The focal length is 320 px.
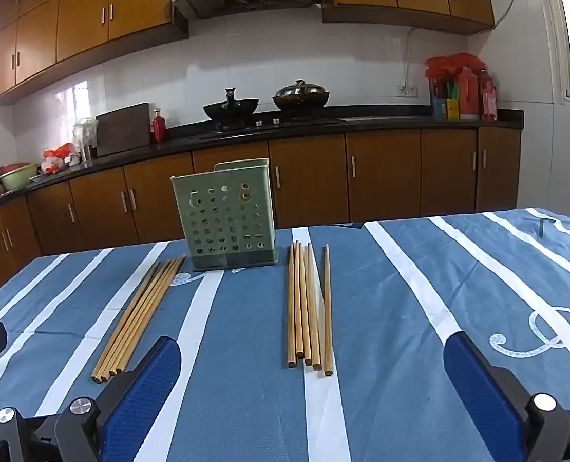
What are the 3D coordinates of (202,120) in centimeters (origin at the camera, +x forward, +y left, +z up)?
(195.9, 55.0, 72.9)

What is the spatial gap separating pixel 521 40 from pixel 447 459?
2.20 m

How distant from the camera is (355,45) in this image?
1844 millimetres

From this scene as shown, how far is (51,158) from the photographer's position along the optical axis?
178.5 cm

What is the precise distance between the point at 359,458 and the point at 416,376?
0.296 feet

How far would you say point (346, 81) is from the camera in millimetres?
1928

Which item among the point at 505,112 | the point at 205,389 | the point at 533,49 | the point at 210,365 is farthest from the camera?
the point at 505,112

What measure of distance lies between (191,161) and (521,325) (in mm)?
1499

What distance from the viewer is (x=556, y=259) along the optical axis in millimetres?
356

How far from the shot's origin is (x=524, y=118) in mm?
1460

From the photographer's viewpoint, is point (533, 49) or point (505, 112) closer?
point (533, 49)

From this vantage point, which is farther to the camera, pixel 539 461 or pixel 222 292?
pixel 222 292

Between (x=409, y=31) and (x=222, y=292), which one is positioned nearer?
(x=222, y=292)

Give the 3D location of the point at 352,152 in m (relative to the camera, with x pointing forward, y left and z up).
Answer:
(1.533, -0.329, 0.398)

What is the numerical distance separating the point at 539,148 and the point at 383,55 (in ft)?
3.93

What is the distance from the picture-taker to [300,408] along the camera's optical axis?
0.711 feet

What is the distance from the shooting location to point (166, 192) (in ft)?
5.05

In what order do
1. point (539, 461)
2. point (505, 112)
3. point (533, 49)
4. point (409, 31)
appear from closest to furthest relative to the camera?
1. point (539, 461)
2. point (533, 49)
3. point (505, 112)
4. point (409, 31)

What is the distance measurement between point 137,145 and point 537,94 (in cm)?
253.1

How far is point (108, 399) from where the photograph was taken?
69 millimetres

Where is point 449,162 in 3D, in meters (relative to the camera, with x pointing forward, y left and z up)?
(1.565, -0.902, 0.393)

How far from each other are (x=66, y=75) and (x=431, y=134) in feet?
8.10

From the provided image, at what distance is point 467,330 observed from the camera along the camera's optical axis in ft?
0.87
